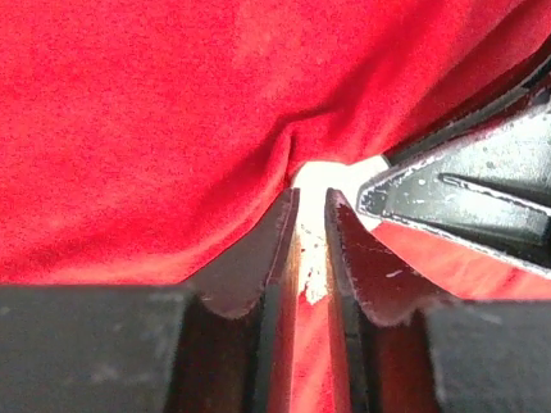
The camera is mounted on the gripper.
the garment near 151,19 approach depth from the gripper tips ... 5 centimeters
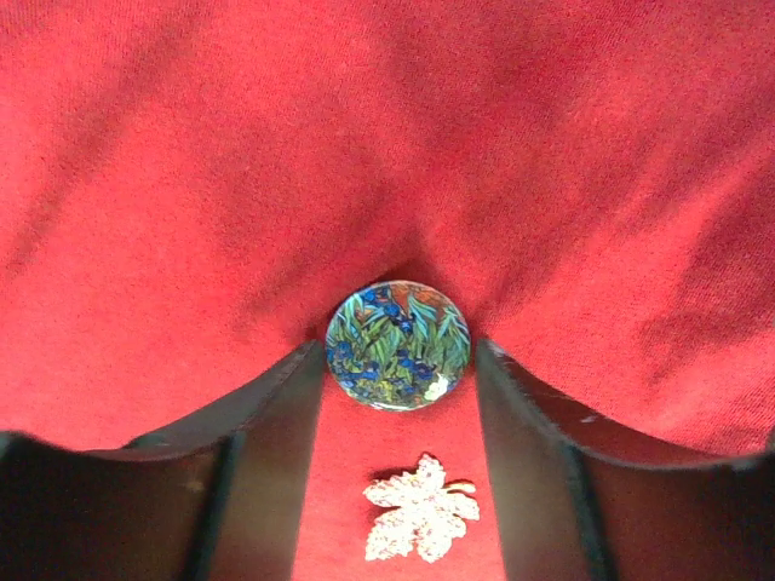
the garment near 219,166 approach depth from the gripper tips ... 3 centimeters
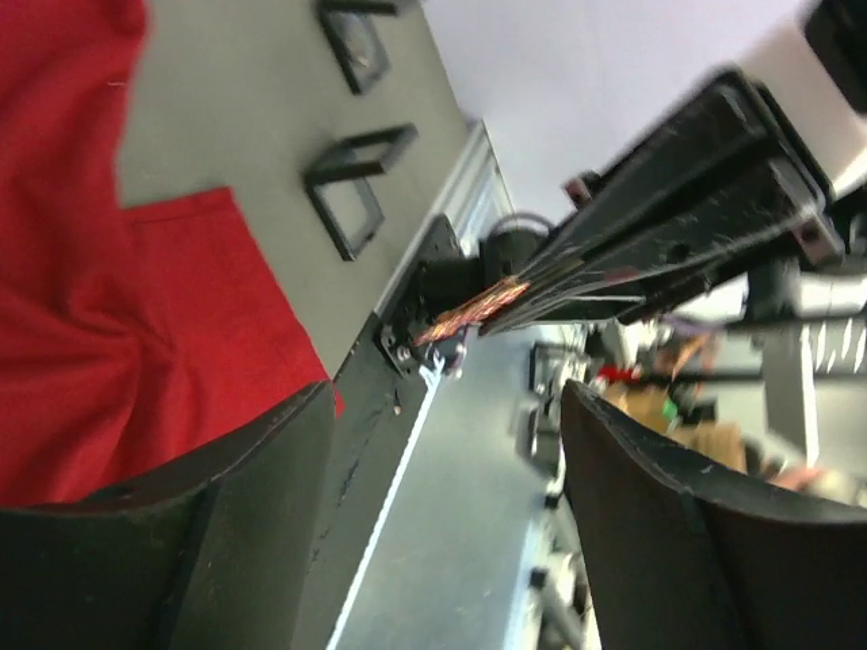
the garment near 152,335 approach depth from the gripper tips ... 9 centimeters
